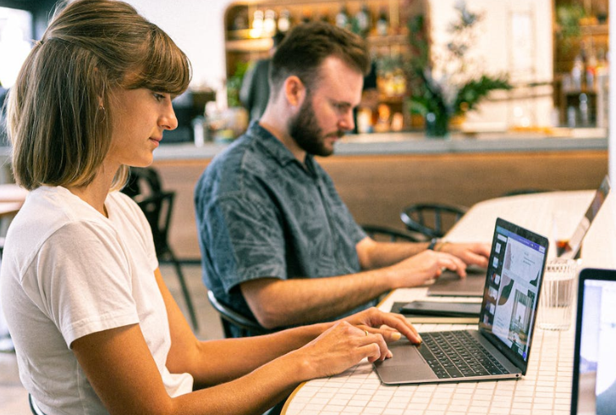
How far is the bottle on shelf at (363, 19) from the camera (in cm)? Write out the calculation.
Edges: (362, 5), (364, 38)
True size ≈ 37.5 cm
Size in pixels = √((364 - 362)² + (38 - 5)²) = 33 px
Focal length ≈ 680 px
Distance from the camera = focal length · true size / size in pixels = 680 · 37.5 / 33 = 772.7 cm
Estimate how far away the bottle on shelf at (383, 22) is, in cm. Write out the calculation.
Edges: (382, 10), (382, 35)
True size ≈ 28.4 cm
Size in pixels = 35 - 10 = 25 px
Distance from the camera = focal length · true size / size in pixels = 680 · 28.4 / 25 = 772.5 cm
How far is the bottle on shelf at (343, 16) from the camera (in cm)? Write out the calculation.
Edges: (342, 7), (342, 28)
True size ≈ 24.2 cm
Size in pixels = 28 - 7 = 21 px
Distance from the camera = focal length · true size / size in pixels = 680 · 24.2 / 21 = 783.6 cm
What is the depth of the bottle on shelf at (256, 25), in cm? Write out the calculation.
Edges: (260, 10), (254, 38)
True size ≈ 34.8 cm
Size in pixels = √((260 - 254)² + (38 - 10)²) = 29 px
Distance from the camera = focal length · true size / size in pixels = 680 · 34.8 / 29 = 816.0 cm
